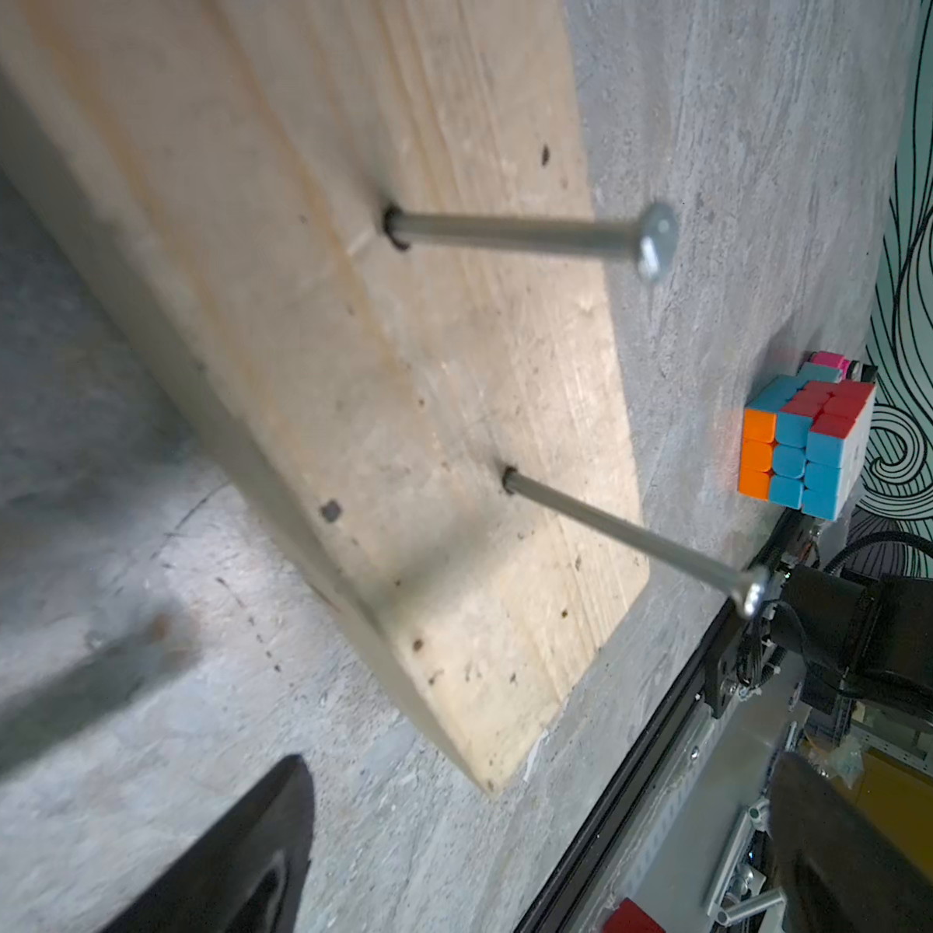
the block seen at (x=785, y=490) forward separation from the gripper tips along the gripper's pointing direction = 0.203 meters
the block seen at (x=785, y=490) left/right of gripper = right
tool tip to the plank = 0.099 meters
